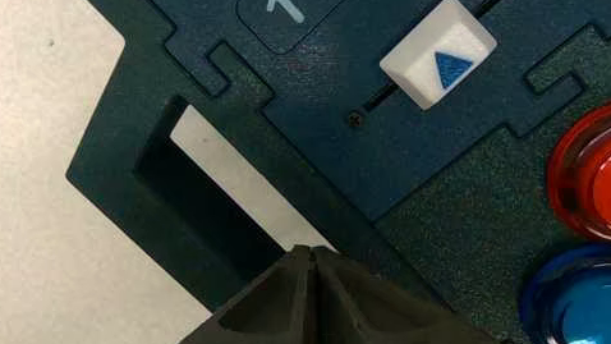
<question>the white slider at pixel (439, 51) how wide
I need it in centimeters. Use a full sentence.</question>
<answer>To grasp the white slider at pixel (439, 51), the gripper must open about 2 centimeters.</answer>
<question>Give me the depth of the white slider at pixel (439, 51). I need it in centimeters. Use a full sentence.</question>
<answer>The distance from the camera to the white slider at pixel (439, 51) is 10 centimeters.</answer>
